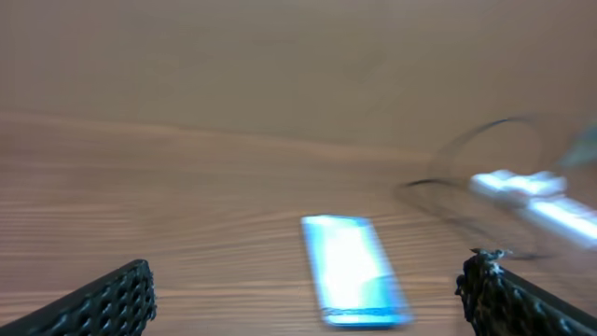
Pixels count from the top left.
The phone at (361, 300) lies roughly 234 mm from the fingertips.
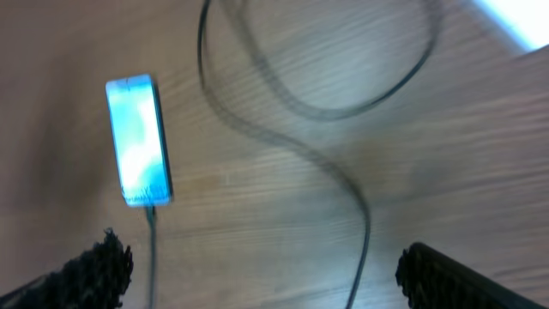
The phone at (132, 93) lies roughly 336 mm from the fingertips.
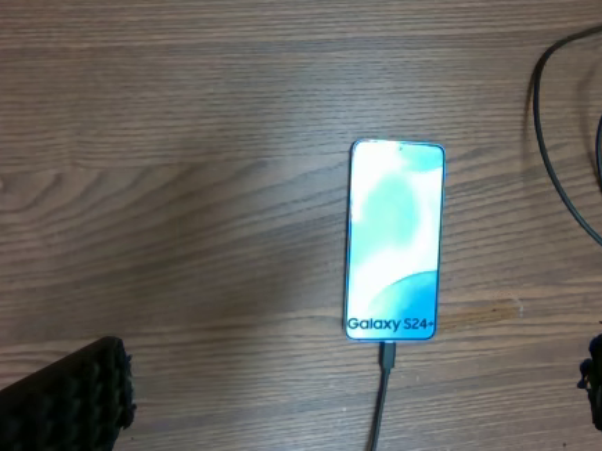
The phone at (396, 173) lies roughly 267 mm from the fingertips.
